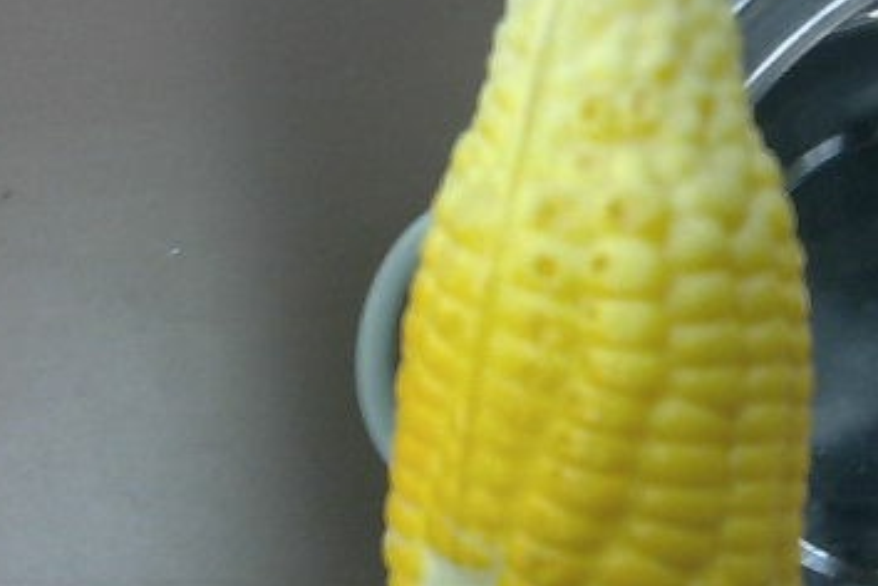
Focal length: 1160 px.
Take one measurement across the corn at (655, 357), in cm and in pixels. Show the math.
Real size ≈ 4.1 cm
Endpoints: (403, 338), (808, 370)
Size in pixels = sqrt((808 - 403)^2 + (370 - 338)^2) = 406 px
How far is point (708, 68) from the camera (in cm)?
10.5
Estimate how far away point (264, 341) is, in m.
0.351
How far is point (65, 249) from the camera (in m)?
0.344
